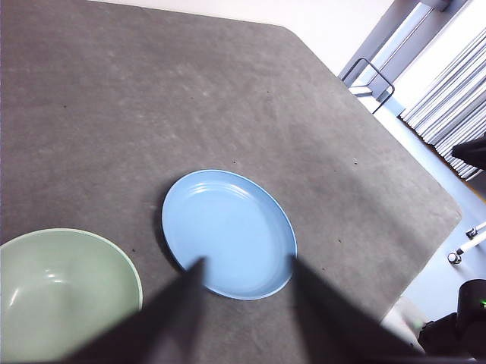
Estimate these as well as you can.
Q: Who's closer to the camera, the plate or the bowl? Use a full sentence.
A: The nearer to the camera, of the plate and the bowl, is the bowl.
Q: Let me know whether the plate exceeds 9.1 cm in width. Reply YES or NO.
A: YES
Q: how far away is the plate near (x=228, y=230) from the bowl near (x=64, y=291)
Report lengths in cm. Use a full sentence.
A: The segment joining the bowl and the plate has a length of 20.8 cm.
